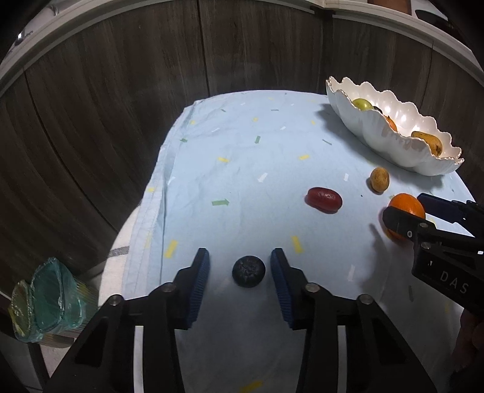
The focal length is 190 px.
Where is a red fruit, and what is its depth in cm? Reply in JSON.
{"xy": [325, 199], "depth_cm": 14.7}
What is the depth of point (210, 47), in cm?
30.6
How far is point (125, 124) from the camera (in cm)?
32.8
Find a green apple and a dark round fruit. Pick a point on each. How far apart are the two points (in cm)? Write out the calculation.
Green apple: at (362, 104), depth ≈ 22.1 cm
Dark round fruit: at (249, 269), depth ≈ 11.4 cm
Difference across the image ≈ 28.2 cm
Depth difference = 22.1 − 11.4 = 10.7 cm
Straight-line distance = √(difference across the image² + depth difference²) = √(28.2² + 10.7²) = 30.2 cm
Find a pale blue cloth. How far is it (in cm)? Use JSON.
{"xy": [239, 137], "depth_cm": 23.1}
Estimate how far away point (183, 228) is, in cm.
14.5
